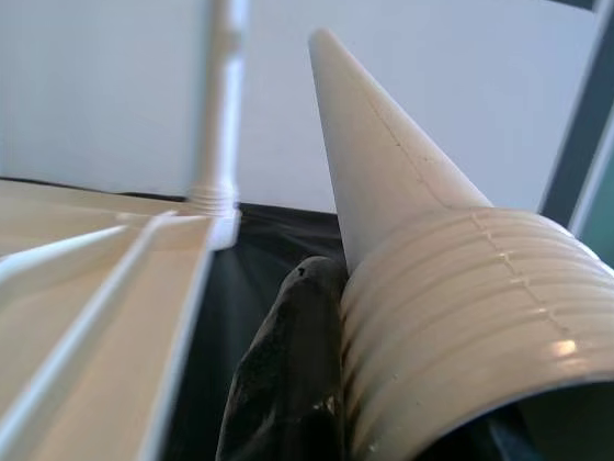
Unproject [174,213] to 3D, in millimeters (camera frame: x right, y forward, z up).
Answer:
(-119, 402, 16)

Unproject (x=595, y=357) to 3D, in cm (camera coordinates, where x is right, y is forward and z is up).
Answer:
(3.8, 5.8, -1.7)

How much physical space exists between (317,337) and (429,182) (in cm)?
3.3

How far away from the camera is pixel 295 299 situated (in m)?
0.067

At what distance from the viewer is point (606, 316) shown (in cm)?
6.1

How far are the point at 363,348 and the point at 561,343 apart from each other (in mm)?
27

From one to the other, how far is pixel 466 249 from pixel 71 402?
0.616 ft

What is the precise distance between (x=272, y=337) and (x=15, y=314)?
245 mm

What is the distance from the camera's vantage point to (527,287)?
6.1 centimetres

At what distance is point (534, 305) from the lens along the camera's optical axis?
6.1cm

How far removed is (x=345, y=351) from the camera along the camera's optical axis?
64 mm

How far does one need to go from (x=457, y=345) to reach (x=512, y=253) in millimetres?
15

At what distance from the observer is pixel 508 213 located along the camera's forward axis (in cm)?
6.4

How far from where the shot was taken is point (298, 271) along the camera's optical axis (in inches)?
2.91

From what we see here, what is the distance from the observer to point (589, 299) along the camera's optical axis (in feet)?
0.203

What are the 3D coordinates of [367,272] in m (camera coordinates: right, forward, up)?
(0.009, 0.067, -0.006)

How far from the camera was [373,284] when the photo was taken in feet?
0.213
